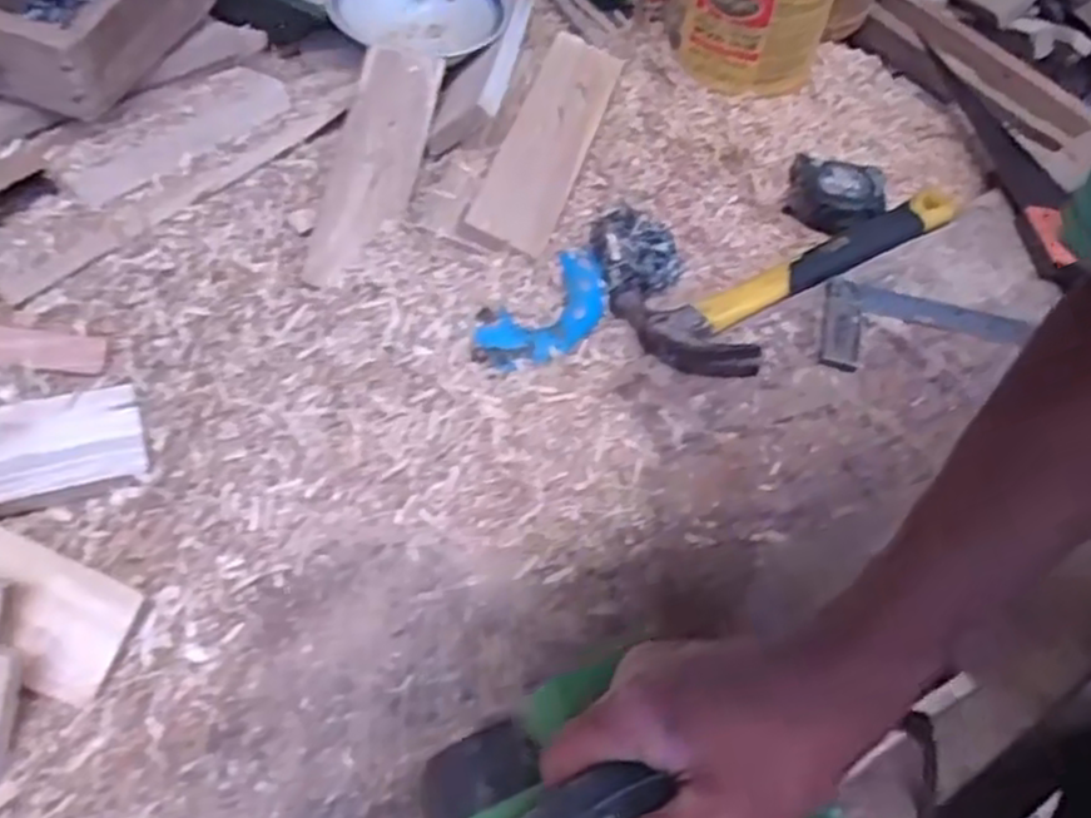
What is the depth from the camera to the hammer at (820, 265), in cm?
78.0
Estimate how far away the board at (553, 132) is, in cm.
86.4
